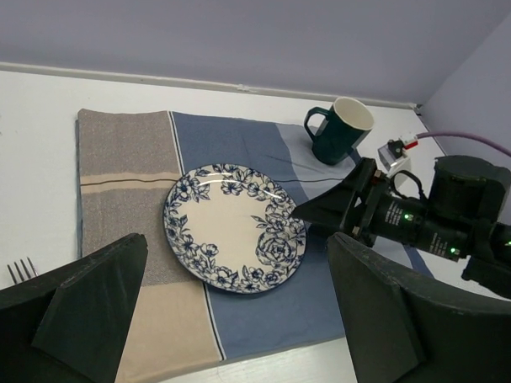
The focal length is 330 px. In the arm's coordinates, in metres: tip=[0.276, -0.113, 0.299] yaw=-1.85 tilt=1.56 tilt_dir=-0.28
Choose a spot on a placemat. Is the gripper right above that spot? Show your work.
Placemat: at (190, 327)
Going straight down, the gripper lands at: (167, 365)
Offset right in the image ~ 0.021 m
Offset up in the image ~ 0.044 m
Image right, in the arm's axes = (cos(yaw), sin(yaw)) = (cos(-1.85), sin(-1.85)) = (-0.276, -0.961)
Image up, in the arm's axes = (-sin(yaw), cos(yaw)) = (0.961, -0.276)
Move = offset right * image right + offset up * image up = 0.021 * (-0.276, -0.961) + 0.044 * (0.961, -0.276) = (0.036, -0.032) m
Goal = tip + move = (0.276, -0.113) + (0.036, -0.032) = (0.312, -0.145) m
Distance to move = sqrt(0.036**2 + (-0.032)**2) = 0.048 m
Lined up (within 0.02 m)? 0.048 >= 0.02, so no
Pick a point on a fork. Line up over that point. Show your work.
Fork: at (25, 268)
Going straight down, the gripper lands at: (167, 365)
Offset right in the image ~ -0.175 m
Offset up in the image ~ 0.090 m
Image right, in the arm's axes = (cos(yaw), sin(yaw)) = (cos(-1.85), sin(-1.85)) = (-0.276, -0.961)
Image up, in the arm's axes = (-sin(yaw), cos(yaw)) = (0.961, -0.276)
Move = offset right * image right + offset up * image up = -0.175 * (-0.276, -0.961) + 0.090 * (0.961, -0.276) = (0.135, 0.143) m
Goal = tip + move = (0.276, -0.113) + (0.135, 0.143) = (0.411, 0.030) m
Distance to move = sqrt(0.135**2 + 0.143**2) = 0.197 m
Lined up already (within 0.02 m)? 0.197 >= 0.02, so no
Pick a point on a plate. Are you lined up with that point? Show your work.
Plate: at (231, 231)
Going straight down, the gripper lands at: (167, 365)
Offset right in the image ~ 0.065 m
Offset up in the image ~ 0.185 m
Image right, in the arm's axes = (cos(yaw), sin(yaw)) = (cos(-1.85), sin(-1.85)) = (-0.276, -0.961)
Image up, in the arm's axes = (-sin(yaw), cos(yaw)) = (0.961, -0.276)
Move = offset right * image right + offset up * image up = 0.065 * (-0.276, -0.961) + 0.185 * (0.961, -0.276) = (0.160, -0.114) m
Goal = tip + move = (0.276, -0.113) + (0.160, -0.114) = (0.436, -0.227) m
Distance to move = sqrt(0.160**2 + (-0.114)**2) = 0.196 m
Lined up (within 0.02 m)? 0.196 >= 0.02, so no
